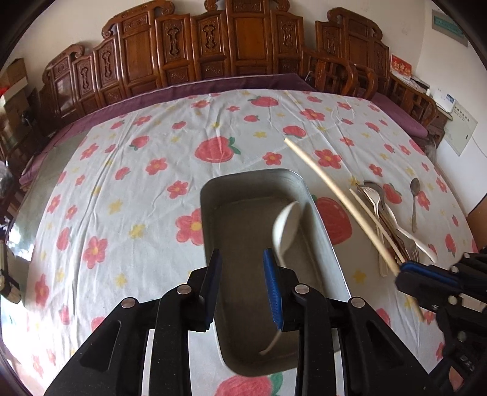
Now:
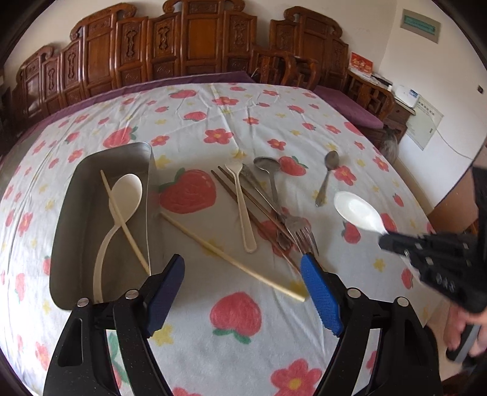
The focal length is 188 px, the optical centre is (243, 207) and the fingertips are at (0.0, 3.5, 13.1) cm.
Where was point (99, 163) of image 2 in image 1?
[223, 187]
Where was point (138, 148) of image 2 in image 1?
[278, 174]
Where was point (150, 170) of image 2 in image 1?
[306, 201]
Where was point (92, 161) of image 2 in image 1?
[217, 185]
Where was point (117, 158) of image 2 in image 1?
[247, 183]
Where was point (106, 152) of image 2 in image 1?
[238, 176]
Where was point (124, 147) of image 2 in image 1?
[261, 172]
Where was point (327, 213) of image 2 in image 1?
[419, 238]
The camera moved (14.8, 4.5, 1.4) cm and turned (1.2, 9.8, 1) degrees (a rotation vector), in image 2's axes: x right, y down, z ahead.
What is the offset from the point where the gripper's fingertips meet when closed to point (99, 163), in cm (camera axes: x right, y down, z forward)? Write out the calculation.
Match in image 1: (223, 187)
Lens distortion: too large to triangulate
Depth ≈ 20.8 cm
Right of the camera ≈ -21.0 cm
Down from the camera ≈ -6.4 cm
From the fingertips = (right, down, depth) − fingertips = (-21.0, -6.4, 20.8) − (0.0, 3.5, 13.1) = (-21.0, -9.9, 7.7) cm
Between the fingers? no
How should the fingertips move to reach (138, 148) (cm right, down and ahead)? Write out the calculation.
Match in image 1: (278, 174)
Lens distortion: too large to triangulate
Depth ≈ 21.8 cm
Right of the camera ≈ -14.4 cm
Down from the camera ≈ -8.1 cm
From the fingertips = (right, down, depth) − fingertips = (-14.4, -8.1, 21.8) − (0.0, 3.5, 13.1) = (-14.4, -11.6, 8.7) cm
Between the fingers? no
